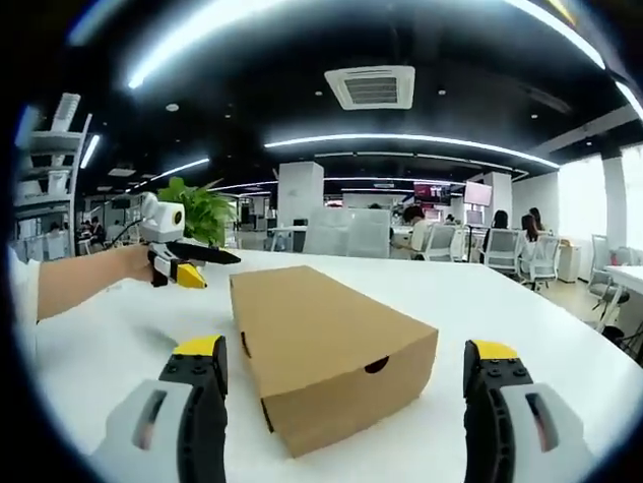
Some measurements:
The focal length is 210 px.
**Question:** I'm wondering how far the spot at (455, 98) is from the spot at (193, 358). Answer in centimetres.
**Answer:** ~325.3 cm.

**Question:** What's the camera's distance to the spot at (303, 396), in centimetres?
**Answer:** ~10.3 cm.

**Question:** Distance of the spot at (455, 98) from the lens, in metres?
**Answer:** ~1.936 m.

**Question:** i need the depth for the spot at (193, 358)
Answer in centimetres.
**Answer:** ~6.9 cm.

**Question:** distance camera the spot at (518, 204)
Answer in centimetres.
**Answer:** ~401.2 cm.

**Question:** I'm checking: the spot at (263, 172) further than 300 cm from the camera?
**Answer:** Yes.

